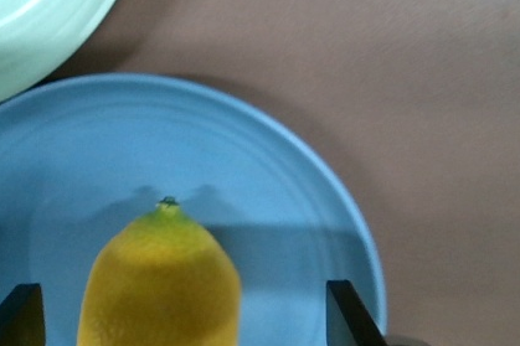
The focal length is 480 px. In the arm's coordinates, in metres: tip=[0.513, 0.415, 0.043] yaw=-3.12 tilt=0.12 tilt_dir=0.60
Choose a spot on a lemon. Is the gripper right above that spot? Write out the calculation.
Lemon: pixel (160, 303)
Where the gripper would land: (186, 288)
Error right in the image ≈ -0.007 m
Error up in the image ≈ -0.001 m
Image right, in the arm's axes = (cos(yaw), sin(yaw)) = (cos(-3.12), sin(-3.12)) = (-1.000, -0.022)
Image up, in the arm's axes = (-sin(yaw), cos(yaw)) = (0.022, -1.000)
Move = error right * image right + error up * image up = -0.007 * (-1.000, -0.022) + (-0.001) * (0.022, -1.000) = (0.007, 0.001) m
Target = tip + move = (0.513, 0.415) + (0.007, 0.001) = (0.520, 0.416) m
Length of the move = sqrt(0.007^2 + 0.001^2) = 0.007 m
Lined up (within 0.02 m)? 0.007 < 0.02, so yes
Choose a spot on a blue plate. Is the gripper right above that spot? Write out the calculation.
Blue plate: pixel (47, 176)
Where the gripper would land: (186, 288)
Error right in the image ≈ -0.064 m
Error up in the image ≈ 0.026 m
Image right, in the arm's axes = (cos(yaw), sin(yaw)) = (cos(-3.12), sin(-3.12)) = (-1.000, -0.022)
Image up, in the arm's axes = (-sin(yaw), cos(yaw)) = (0.022, -1.000)
Move = error right * image right + error up * image up = -0.064 * (-1.000, -0.022) + 0.026 * (0.022, -1.000) = (0.065, -0.025) m
Target = tip + move = (0.513, 0.415) + (0.065, -0.025) = (0.578, 0.390) m
Length of the move = sqrt(0.065^2 + (-0.025)^2) = 0.070 m
Lined up (within 0.02 m)? 0.070 >= 0.02, so no
